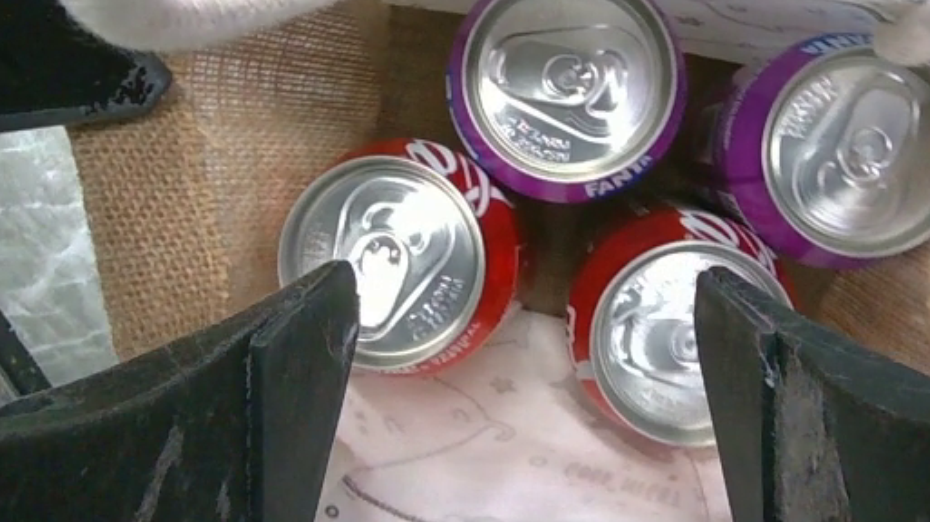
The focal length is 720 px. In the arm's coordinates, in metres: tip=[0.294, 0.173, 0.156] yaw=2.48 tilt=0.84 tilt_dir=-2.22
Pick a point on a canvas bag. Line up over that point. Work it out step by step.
Canvas bag: at (214, 160)
Where the gripper would land: (550, 215)
Error right in the picture ≈ -0.077 m
Error up in the picture ≈ 0.022 m
Picture right, in the arm's axes = (cos(yaw), sin(yaw)) = (cos(2.48), sin(2.48)) = (-0.789, 0.614)
Picture up, in the arm's axes = (-sin(yaw), cos(yaw)) = (-0.614, -0.789)
Move = error right × picture right + error up × picture up = -0.077 × (-0.789, 0.614) + 0.022 × (-0.614, -0.789) = (0.047, -0.065) m
Target = tip + move = (0.294, 0.173) + (0.047, -0.065) = (0.341, 0.108) m
Length of the move = √(0.047² + (-0.065)²) = 0.080 m
Lined up before moving (within 0.02 m)? 0.080 ≥ 0.02, so no
